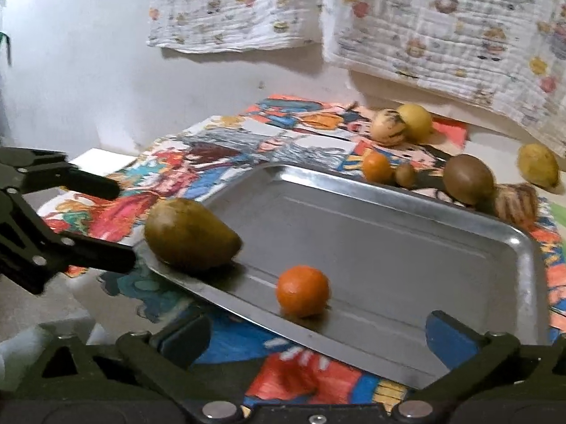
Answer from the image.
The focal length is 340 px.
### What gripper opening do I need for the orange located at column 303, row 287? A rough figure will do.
3 cm

